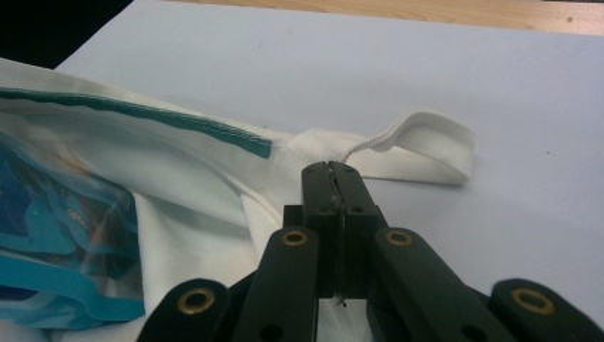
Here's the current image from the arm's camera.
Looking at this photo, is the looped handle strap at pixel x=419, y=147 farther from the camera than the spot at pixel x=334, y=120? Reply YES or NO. NO
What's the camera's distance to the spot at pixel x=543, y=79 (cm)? The depth is 18.1 cm.
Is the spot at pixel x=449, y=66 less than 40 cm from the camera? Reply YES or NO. YES
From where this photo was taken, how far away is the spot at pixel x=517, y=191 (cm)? Depth: 15.2 cm.
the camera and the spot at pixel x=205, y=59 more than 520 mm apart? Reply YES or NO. NO
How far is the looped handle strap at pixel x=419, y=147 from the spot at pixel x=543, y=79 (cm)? roughly 9.1 cm
